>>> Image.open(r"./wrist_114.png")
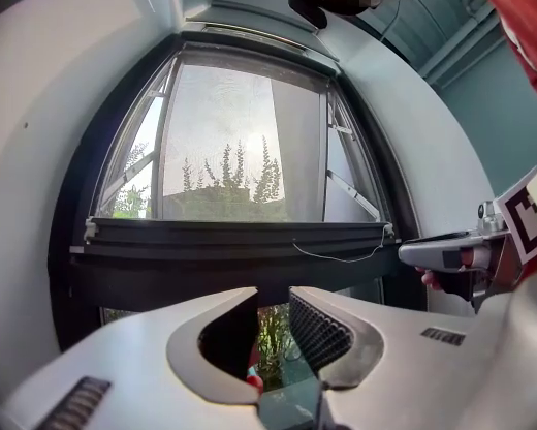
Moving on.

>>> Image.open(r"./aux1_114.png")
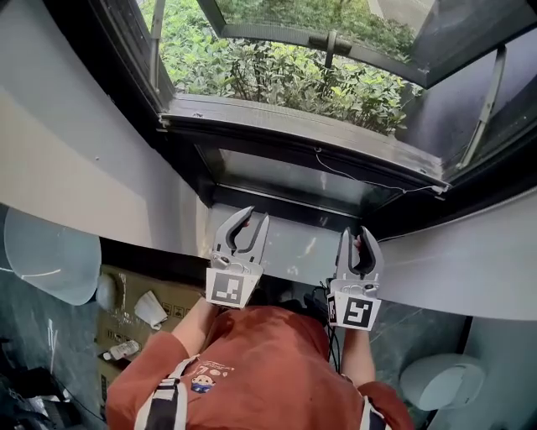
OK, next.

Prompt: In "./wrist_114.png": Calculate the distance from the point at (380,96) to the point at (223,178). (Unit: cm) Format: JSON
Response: {"value_cm": 66.4}

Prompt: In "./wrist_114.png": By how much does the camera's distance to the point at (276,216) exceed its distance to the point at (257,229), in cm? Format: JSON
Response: {"value_cm": 40.7}

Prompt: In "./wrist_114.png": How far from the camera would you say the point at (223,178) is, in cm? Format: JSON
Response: {"value_cm": 56.6}

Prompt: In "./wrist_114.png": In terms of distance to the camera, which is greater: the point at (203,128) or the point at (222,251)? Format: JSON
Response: {"value": "point at (203,128)"}

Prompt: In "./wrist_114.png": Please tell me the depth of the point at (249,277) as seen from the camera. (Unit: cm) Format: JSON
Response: {"value_cm": 22.8}

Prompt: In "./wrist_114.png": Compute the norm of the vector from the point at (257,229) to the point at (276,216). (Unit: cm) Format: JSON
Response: {"value_cm": 41.1}

